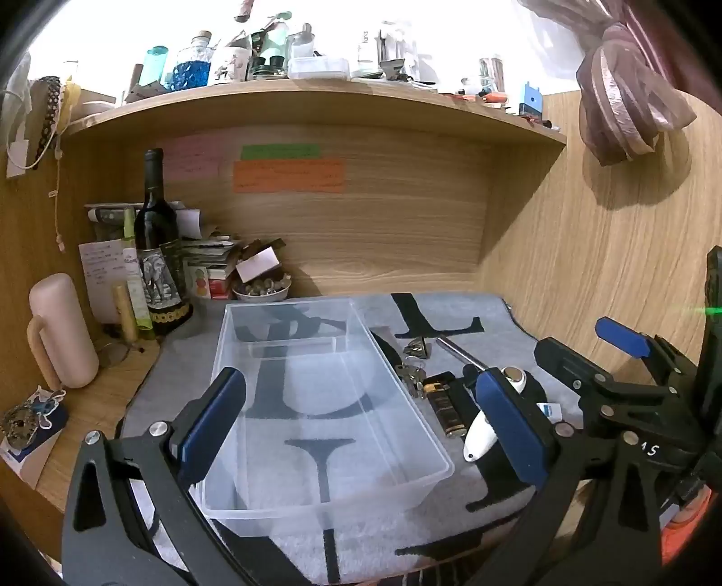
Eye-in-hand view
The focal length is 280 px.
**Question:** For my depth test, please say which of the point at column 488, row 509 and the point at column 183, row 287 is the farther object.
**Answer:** point at column 183, row 287

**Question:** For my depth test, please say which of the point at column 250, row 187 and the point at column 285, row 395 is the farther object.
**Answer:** point at column 250, row 187

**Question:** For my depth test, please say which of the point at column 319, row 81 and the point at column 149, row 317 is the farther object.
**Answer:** point at column 149, row 317

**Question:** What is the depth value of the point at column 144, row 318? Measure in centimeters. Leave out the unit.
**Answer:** 34.3

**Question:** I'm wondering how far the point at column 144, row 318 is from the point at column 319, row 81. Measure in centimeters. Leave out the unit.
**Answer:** 42.0

